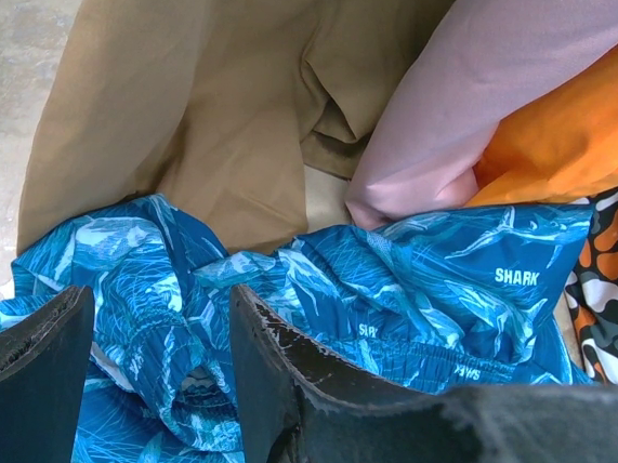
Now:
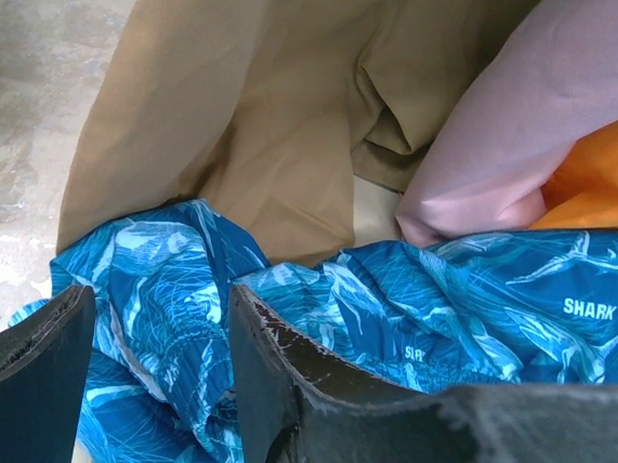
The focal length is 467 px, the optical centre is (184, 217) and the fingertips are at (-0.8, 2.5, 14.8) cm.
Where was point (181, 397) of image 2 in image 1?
[147, 384]
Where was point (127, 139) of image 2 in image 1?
[80, 137]
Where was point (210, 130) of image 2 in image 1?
[163, 126]
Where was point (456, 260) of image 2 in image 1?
[400, 239]
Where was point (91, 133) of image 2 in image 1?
[45, 132]
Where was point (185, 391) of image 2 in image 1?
[150, 377]
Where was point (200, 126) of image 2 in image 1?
[152, 122]
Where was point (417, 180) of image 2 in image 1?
[362, 166]
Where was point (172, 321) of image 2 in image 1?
[135, 312]
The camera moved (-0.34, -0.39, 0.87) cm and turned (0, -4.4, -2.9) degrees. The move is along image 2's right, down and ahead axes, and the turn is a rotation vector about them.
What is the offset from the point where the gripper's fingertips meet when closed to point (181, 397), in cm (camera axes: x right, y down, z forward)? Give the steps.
Match in image 1: (147, 384)
Lens distortion: small
With the camera's turn undone = (147, 384) rotated by (0, 4.4, 2.9) degrees = (175, 382)
Disparity in y = 382 − 397 = -15 px
Pixels from centre = 382 − 217 = 165 px
Depth = (focal length × move down − pixels from centre × move ahead) ÷ disparity = (467 × (-0.39) − 165 × 0.87) ÷ (-15) = (-182.13 − 143.55) ÷ (-15) = -325.68 ÷ (-15) = 21.7 cm
Right of the camera = (x − centre x) × depth ÷ focal length = (181 − 184) × 21.7 ÷ 467 = -0.1 cm
Down from the camera = (y − centre y) × depth ÷ focal length = (397 − 217) × 21.7 ÷ 467 = 8.4 cm
Offset = (right, down, depth) − fingertips = (-0.1, 8.4, 21.7) − (-0.8, 2.5, 14.8) = (0.7, 5.9, 6.9) cm
Between the fingers? no
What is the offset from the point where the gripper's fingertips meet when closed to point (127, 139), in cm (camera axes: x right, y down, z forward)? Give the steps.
Match in image 1: (80, 137)
Lens distortion: small
With the camera's turn undone = (80, 137) rotated by (0, 4.4, 2.9) degrees = (121, 134)
Disparity in x = 121 − 127 = -6 px, too small to triangulate
Depth by eye ≈ 20.8 cm
Right of the camera = (x − centre x) × depth ÷ focal length = (127 − 184) × 20.8 ÷ 467 = -2.5 cm
Down from the camera = (y − centre y) × depth ÷ focal length = (139 − 217) × 20.8 ÷ 467 = -3.5 cm
Offset = (right, down, depth) − fingertips = (-2.5, -3.5, 20.8) − (-0.8, 2.5, 14.8) = (-1.7, -6.0, 6.0) cm
Between the fingers? no
